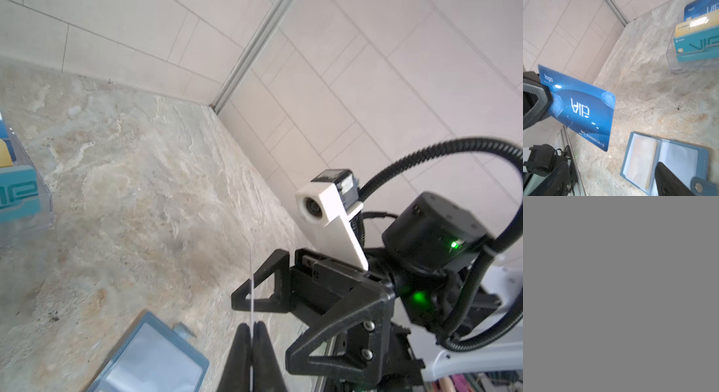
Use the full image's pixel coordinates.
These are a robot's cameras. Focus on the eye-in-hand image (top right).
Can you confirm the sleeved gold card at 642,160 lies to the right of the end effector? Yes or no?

Yes.

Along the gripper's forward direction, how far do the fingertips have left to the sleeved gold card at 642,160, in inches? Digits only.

3.9

